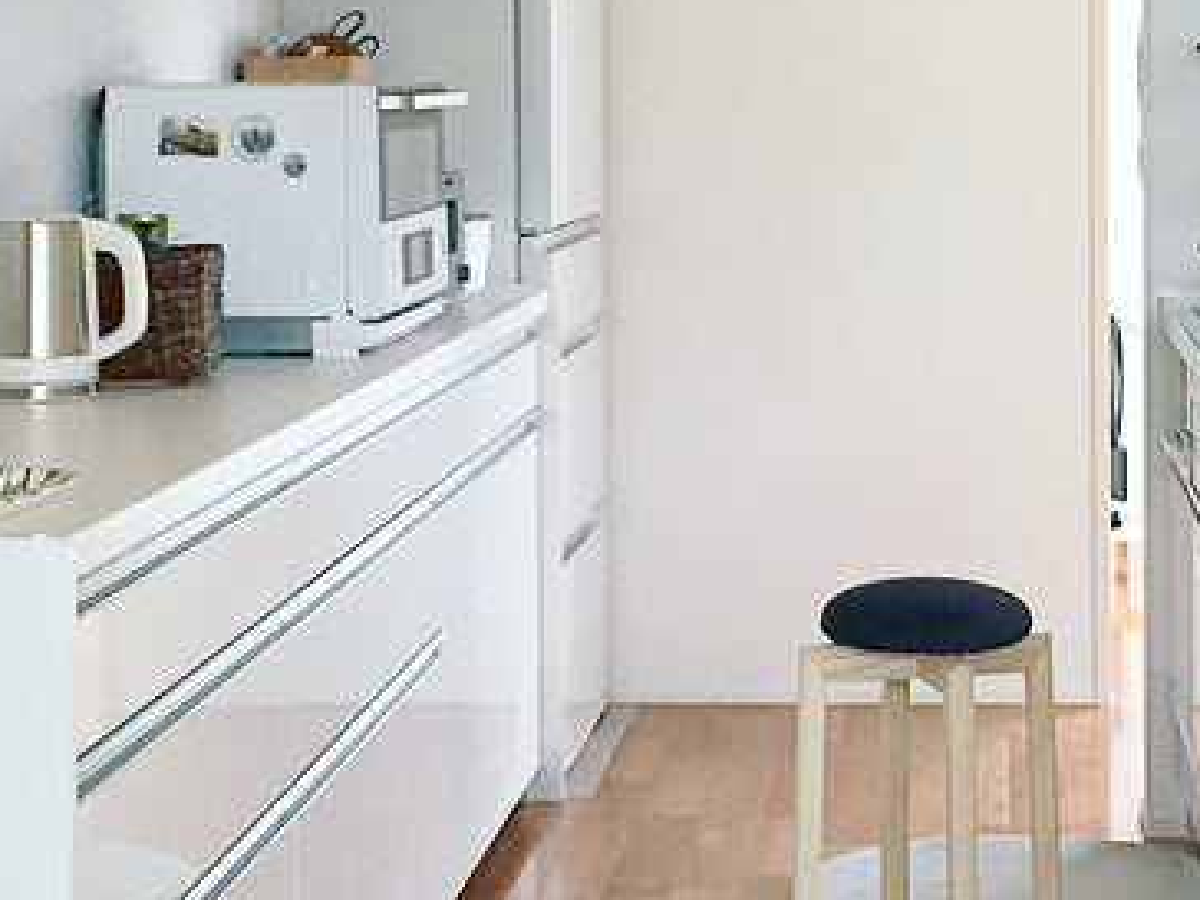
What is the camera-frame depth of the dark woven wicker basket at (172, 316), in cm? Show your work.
Edge pixels: (174, 243), (174, 387)
True size parallel to the image plane ~ 17.0 cm
Apparent size = 387 - 243 = 144 px
Focal length ~ 2760 px
Depth = focal length * true size / apparent size = 2760 * 17.0 / 144 = 325.8 cm
